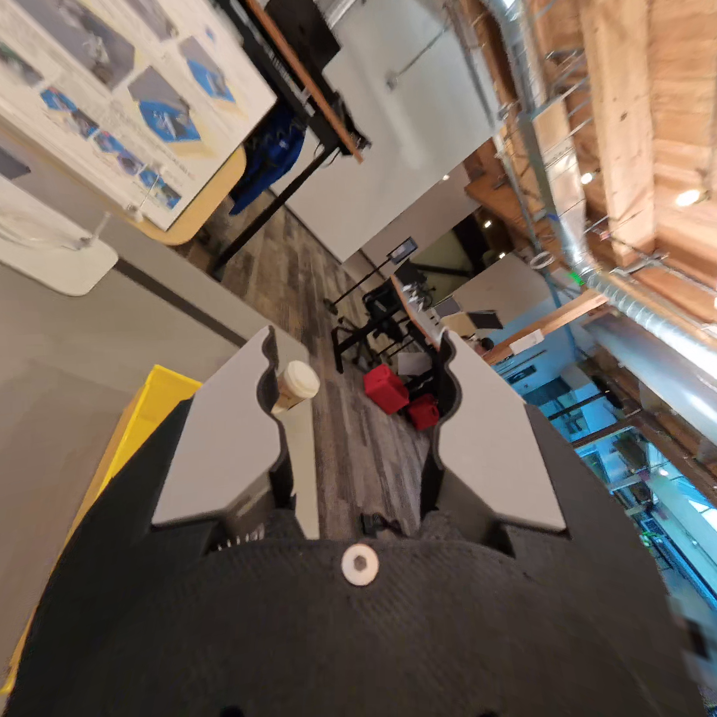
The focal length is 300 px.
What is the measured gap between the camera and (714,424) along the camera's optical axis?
2.863 metres

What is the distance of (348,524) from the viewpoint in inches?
68.14

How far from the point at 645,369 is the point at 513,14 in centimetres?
366.1

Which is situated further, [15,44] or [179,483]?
[15,44]

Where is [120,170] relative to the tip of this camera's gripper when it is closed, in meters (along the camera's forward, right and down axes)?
(0.273, -0.337, -0.252)

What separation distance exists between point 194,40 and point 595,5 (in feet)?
10.677

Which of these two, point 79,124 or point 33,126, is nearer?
point 33,126

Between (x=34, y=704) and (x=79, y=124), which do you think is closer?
(x=34, y=704)

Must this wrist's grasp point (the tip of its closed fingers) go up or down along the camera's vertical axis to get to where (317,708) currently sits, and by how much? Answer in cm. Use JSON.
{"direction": "down", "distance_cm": 5.7}

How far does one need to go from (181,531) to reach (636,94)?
413.7cm

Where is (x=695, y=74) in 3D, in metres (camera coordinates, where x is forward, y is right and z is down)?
(2.210, 2.479, -2.086)

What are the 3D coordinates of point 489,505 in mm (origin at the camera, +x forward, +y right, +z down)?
(62, 27, 30)

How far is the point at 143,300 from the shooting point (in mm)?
578

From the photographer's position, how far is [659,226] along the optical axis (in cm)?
339.9

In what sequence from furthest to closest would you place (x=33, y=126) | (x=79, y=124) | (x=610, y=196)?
(x=610, y=196) > (x=79, y=124) > (x=33, y=126)

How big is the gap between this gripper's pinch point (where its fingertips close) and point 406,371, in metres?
3.766

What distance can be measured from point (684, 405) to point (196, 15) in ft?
14.975

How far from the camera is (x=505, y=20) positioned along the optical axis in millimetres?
2375

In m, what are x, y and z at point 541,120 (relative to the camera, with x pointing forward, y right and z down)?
(2.760, 1.680, -2.187)

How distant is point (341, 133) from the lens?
1.490 metres

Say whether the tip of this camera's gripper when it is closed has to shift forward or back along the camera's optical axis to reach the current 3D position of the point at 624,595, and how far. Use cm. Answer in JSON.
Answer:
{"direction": "back", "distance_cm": 10.3}

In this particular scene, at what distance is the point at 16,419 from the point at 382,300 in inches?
115.31

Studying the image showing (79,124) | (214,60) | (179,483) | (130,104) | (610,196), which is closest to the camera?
(179,483)

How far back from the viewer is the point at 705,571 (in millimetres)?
4464

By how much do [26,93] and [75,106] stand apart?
0.145 feet

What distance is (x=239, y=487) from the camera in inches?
2.57

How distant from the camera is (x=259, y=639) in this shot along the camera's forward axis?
4.2cm
